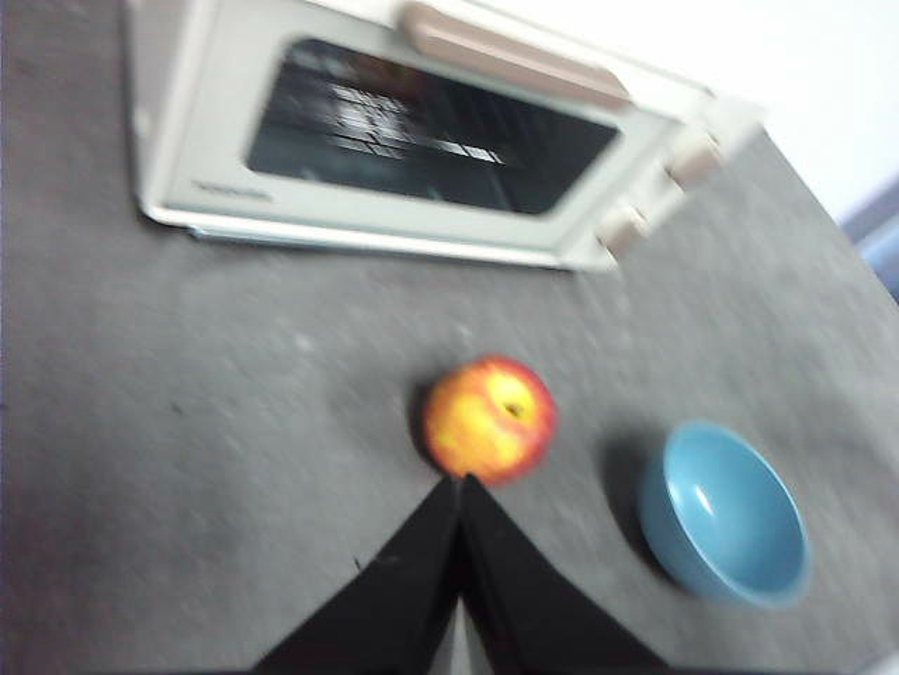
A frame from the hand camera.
the handle near [441, 35] up/down offset (gripper frame) (centimetres; use signs: + is down) = -9.8
the bowl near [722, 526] up/down offset (gripper frame) (centimetres; positive means down) = +22.3
the apple left/right of gripper = right
the bowl left-right relation to gripper = right
lateral gap from the gripper to the handle near [441, 35] (centimetres; use signs: + is right) = -0.9
the apple approach depth from fingertips (centimetres) = 21.5
